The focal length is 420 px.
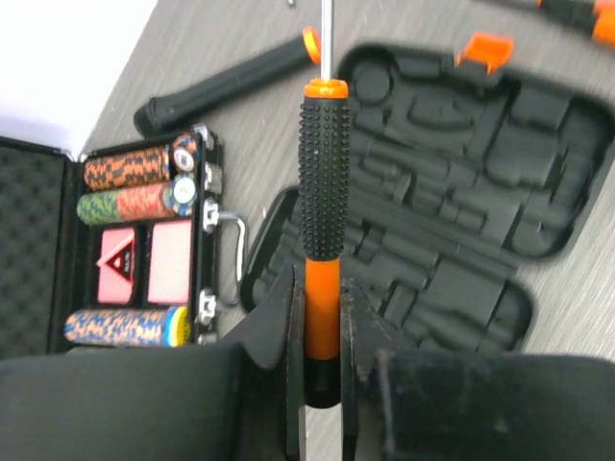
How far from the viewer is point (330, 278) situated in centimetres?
11.5

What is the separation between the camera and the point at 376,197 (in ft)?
1.213

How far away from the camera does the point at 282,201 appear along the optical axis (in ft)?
1.356

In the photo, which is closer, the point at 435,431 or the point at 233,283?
the point at 435,431

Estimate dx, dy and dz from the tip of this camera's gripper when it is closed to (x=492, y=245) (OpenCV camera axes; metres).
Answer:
(0.139, -0.007, 0.169)

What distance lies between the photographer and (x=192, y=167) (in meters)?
0.480

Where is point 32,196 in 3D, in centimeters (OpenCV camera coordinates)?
(-33.4, -4.2, 52.5)

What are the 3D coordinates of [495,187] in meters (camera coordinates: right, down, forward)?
(0.156, -0.036, 0.334)

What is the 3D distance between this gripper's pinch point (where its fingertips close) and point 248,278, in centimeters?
28.0

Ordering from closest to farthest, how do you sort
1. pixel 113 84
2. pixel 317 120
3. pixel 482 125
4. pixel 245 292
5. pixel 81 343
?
pixel 317 120 → pixel 482 125 → pixel 245 292 → pixel 81 343 → pixel 113 84

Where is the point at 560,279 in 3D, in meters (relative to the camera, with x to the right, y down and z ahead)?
(0.204, 0.039, 0.319)

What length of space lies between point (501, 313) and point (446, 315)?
0.043m

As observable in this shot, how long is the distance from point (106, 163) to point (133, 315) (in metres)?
0.190

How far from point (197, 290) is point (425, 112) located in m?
0.284

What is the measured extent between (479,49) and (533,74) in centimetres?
6.8

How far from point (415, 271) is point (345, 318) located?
0.263 metres

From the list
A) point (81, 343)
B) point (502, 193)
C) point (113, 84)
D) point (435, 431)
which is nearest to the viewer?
point (435, 431)

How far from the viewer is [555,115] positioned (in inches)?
12.26

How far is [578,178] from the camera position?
316 millimetres

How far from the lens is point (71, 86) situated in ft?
1.904

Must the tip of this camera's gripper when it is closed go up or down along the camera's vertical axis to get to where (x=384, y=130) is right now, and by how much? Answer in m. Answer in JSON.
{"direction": "up", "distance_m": 0.113}

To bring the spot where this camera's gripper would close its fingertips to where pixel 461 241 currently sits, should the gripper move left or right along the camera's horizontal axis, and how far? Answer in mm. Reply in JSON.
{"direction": "right", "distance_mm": 119}

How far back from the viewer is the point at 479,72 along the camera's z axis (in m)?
0.338

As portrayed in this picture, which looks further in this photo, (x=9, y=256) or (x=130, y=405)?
(x=9, y=256)

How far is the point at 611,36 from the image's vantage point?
0.313m

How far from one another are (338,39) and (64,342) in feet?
1.558

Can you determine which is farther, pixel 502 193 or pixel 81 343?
pixel 81 343
